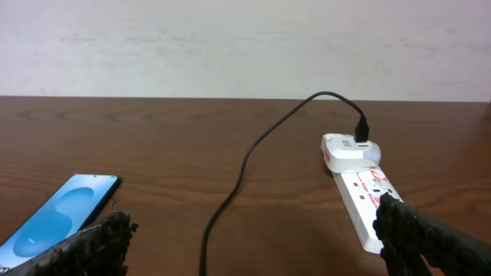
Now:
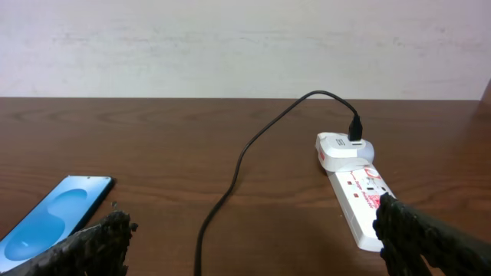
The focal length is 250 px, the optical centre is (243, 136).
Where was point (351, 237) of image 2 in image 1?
[357, 239]
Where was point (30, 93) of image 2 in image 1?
[37, 92]
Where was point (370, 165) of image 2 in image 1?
[376, 166]
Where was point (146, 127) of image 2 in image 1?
[152, 127]
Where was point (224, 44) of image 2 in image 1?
[230, 45]
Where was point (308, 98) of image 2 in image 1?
[314, 99]
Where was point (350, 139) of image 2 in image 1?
[356, 140]
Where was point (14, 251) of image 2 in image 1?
[22, 248]
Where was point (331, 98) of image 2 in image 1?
[338, 99]
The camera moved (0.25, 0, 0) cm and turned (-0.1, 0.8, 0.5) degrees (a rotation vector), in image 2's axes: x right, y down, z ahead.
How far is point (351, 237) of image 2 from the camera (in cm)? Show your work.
In image 1: (357, 239)
Lens distortion: small
Corrected for the turn = (357, 239) rotated by (0.1, -0.8, -0.5) degrees = (354, 237)
Parallax in x = 354 − 351 = 3 px, too small to triangulate
Depth ≈ 27.8 cm
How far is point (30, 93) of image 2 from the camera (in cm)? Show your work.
In image 1: (37, 92)
Lens distortion: small
Corrected for the turn = (37, 92) rotated by (0.1, -0.8, -0.5) degrees = (31, 93)
Parallax in x = 31 − 30 = 1 px, too small to triangulate
Depth ≈ 62.9 cm
